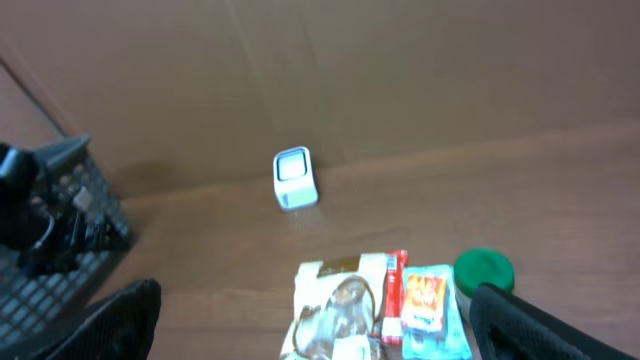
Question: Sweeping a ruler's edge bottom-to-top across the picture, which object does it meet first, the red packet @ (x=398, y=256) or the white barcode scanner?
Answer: the red packet

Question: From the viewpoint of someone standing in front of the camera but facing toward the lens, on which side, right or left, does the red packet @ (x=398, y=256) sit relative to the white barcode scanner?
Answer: left

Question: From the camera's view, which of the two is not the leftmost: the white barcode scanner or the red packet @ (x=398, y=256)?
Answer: the red packet

